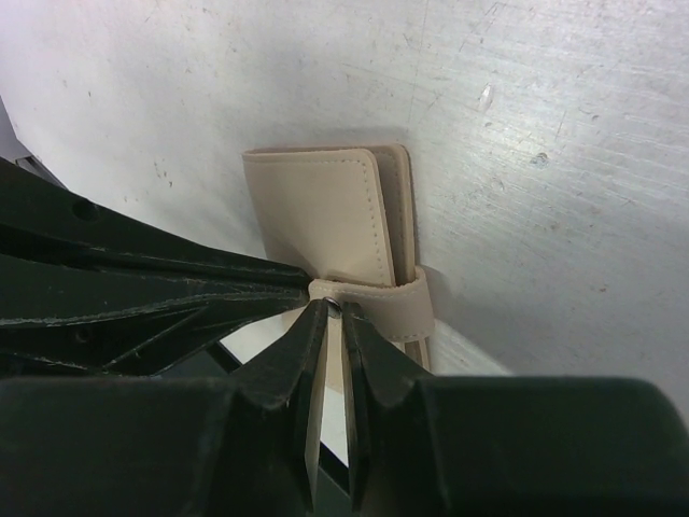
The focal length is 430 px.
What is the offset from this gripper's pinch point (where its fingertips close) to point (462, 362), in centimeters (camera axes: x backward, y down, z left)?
(0.0, 1.9, -4.5)

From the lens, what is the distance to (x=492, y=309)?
13.2cm

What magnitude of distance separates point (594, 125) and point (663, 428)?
0.082 meters

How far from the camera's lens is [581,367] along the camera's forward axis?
11.8 centimetres

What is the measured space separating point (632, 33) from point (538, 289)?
64mm

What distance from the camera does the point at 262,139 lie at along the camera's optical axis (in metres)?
0.183

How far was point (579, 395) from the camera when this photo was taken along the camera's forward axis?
0.033m

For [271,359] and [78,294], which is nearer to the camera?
[271,359]

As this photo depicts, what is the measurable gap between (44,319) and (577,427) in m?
0.132

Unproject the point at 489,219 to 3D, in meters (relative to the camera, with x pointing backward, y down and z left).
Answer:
(-0.121, -0.011, -0.042)

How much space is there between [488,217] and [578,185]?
26 millimetres

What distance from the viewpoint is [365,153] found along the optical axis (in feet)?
0.418

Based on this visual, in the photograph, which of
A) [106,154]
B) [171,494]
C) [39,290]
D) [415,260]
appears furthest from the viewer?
[106,154]

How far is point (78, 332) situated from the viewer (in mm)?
146

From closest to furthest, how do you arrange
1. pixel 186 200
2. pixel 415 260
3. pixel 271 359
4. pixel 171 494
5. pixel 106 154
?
pixel 171 494
pixel 271 359
pixel 415 260
pixel 186 200
pixel 106 154

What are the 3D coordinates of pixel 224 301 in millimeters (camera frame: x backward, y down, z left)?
(-152, 16, 42)

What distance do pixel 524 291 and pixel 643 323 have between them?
0.029 meters

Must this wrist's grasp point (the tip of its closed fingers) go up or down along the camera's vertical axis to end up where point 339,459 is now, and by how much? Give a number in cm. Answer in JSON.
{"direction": "down", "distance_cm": 10.7}

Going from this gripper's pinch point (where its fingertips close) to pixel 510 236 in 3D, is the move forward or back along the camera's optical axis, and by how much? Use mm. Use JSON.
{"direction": "back", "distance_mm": 31}

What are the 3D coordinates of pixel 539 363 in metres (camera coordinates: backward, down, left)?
(-0.128, 0.032, -0.060)

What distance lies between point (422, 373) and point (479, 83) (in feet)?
0.244

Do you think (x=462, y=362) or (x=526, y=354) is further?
(x=462, y=362)

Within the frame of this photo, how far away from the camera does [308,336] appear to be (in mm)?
107

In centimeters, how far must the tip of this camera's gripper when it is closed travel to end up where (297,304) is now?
2.2

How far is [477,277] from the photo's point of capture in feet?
0.432

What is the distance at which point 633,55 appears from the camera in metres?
0.085

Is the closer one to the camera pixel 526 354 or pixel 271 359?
pixel 271 359
